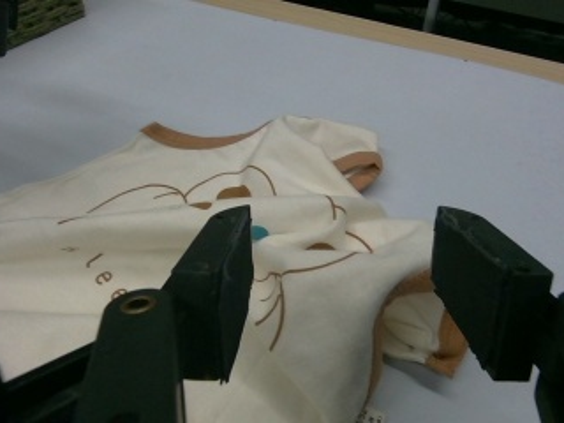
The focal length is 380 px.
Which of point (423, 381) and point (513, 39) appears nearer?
point (423, 381)

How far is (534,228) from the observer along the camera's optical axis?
21.2cm

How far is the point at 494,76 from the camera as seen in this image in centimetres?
31.8

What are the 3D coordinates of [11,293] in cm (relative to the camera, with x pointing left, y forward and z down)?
(13.6, 20.3, 4.1)

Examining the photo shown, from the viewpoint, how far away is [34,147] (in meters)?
0.280

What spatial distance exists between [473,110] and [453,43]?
0.546 feet

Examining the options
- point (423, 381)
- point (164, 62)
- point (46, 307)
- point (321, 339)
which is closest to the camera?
point (321, 339)

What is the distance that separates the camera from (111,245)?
21.4 cm

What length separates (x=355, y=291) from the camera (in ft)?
0.456

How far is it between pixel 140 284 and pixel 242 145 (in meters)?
0.116

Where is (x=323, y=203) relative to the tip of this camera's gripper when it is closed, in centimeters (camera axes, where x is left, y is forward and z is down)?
(-0.3, 7.6, -1.0)

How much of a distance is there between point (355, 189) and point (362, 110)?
4.00 inches

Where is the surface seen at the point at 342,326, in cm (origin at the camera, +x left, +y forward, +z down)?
(-2.2, 13.7, 4.2)

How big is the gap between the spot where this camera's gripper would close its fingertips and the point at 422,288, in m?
0.062

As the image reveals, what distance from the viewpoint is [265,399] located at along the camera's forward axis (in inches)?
6.37

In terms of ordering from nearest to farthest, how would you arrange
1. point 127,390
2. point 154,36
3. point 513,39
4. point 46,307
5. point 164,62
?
point 127,390
point 46,307
point 164,62
point 154,36
point 513,39

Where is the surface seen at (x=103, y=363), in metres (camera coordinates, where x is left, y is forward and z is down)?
(0.025, 0.056, 0.022)

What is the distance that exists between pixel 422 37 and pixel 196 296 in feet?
1.447

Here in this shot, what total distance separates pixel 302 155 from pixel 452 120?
0.430 ft

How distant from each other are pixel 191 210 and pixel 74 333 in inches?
3.04

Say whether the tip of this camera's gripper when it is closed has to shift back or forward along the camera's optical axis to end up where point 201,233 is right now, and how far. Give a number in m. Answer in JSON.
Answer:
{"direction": "back", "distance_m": 0.023}

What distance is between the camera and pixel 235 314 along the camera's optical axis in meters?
0.080

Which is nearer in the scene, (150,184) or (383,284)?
(383,284)

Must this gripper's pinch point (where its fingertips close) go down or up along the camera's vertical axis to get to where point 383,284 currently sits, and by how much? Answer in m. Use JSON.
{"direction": "down", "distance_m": 0.021}

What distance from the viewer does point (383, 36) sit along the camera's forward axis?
0.422 meters

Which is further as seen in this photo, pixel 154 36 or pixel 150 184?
pixel 154 36

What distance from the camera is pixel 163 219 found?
0.202 m
